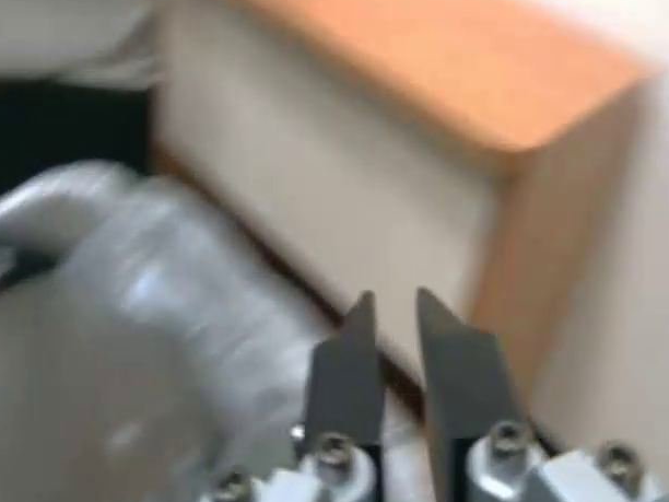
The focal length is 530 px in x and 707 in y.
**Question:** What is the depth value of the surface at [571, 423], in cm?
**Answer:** ~69.9 cm

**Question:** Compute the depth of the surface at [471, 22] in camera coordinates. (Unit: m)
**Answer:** ~0.494 m

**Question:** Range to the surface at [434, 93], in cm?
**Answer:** ~34.2 cm

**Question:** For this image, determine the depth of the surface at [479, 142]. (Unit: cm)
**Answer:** ~31.9 cm

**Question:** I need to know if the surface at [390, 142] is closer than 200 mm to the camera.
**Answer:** no

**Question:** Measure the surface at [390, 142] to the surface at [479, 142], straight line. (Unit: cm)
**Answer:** ~7.8 cm

